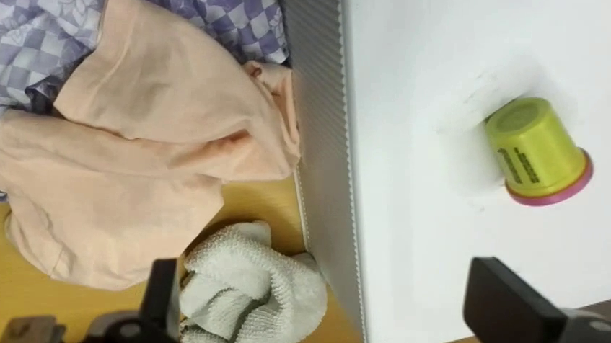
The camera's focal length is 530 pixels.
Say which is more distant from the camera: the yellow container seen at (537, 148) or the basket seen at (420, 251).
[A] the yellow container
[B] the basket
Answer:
[B]
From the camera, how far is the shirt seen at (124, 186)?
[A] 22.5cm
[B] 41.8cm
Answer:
[B]
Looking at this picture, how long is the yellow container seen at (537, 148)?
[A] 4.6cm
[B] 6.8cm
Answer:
[B]
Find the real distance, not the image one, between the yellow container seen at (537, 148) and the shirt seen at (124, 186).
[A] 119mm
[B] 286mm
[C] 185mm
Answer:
[B]
